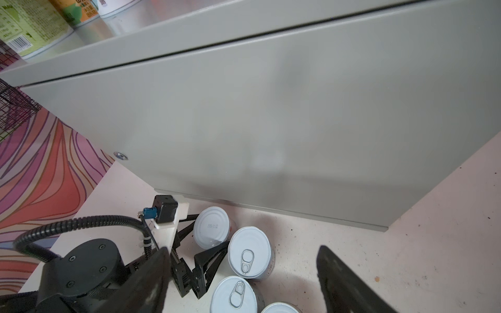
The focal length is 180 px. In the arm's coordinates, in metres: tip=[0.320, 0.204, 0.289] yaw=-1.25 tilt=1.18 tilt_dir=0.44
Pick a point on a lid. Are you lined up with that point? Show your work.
Lid: at (233, 297)
Where the gripper would land if lowered straight down: (284, 293)
Offset right in the picture ≈ -0.071 m
Offset up in the picture ≈ -0.006 m
Picture right, in the arm's axes = (cos(yaw), sin(yaw)) = (cos(-1.25), sin(-1.25)) = (0.315, -0.949)
Picture up, in the arm's axes = (-sin(yaw), cos(yaw)) = (0.949, 0.315)
Move = offset right × picture right + offset up × picture up = -0.071 × (0.315, -0.949) + (-0.006) × (0.949, 0.315) = (-0.028, 0.065) m
Goal = tip + move = (0.320, 0.204) + (-0.028, 0.065) = (0.292, 0.269) m
Length of the move = √((-0.028)² + 0.065²) = 0.071 m
Lined up (within 0.02 m)? 0.071 ≥ 0.02, so no
